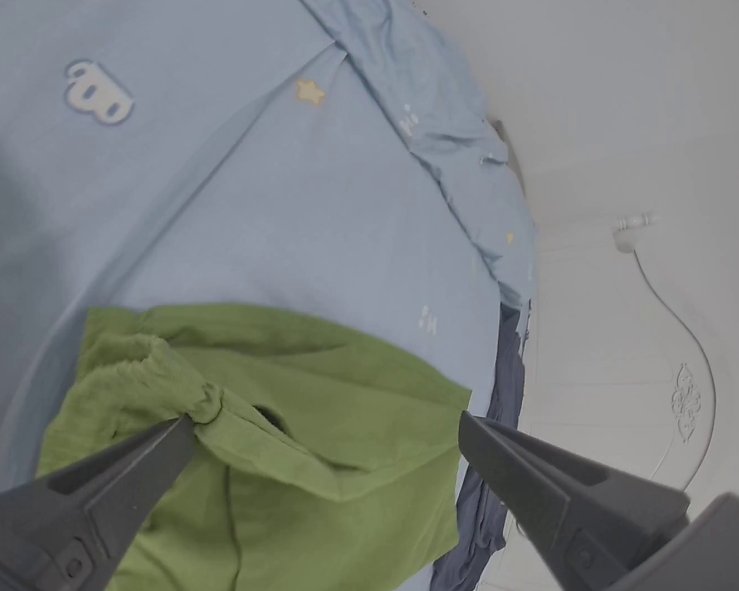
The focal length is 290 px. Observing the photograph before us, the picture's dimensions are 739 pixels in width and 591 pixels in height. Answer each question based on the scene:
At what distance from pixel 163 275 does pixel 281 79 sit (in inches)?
7.95

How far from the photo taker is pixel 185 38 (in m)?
0.139

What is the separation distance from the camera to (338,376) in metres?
0.217

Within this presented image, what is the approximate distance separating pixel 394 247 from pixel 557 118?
1.447m

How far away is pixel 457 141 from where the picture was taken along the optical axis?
439 millimetres

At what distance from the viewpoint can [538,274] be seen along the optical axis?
111.7cm

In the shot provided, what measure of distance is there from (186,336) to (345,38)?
0.379 metres

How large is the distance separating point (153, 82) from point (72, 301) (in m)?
0.147

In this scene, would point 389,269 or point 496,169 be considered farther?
point 496,169

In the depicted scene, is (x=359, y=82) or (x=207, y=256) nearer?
(x=207, y=256)

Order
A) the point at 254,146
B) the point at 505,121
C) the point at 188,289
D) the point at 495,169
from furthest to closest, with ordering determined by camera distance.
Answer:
the point at 505,121, the point at 495,169, the point at 254,146, the point at 188,289

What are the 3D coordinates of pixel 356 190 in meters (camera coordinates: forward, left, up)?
(0.285, 0.011, 0.108)

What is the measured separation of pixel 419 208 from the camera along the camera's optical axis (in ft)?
1.292

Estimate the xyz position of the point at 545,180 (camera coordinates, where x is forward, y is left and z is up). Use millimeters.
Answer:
(1401, -973, 602)

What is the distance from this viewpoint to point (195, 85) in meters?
0.149

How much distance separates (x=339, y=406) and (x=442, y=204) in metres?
0.380

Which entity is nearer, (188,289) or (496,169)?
(188,289)

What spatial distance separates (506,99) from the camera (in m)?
1.148

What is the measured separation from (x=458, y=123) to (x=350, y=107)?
0.240 meters

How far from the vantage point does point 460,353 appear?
18.68 inches

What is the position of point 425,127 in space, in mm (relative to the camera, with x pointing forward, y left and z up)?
(383, -88, 243)

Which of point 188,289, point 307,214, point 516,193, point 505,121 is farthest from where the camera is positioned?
point 505,121

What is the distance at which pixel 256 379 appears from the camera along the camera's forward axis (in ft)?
0.505
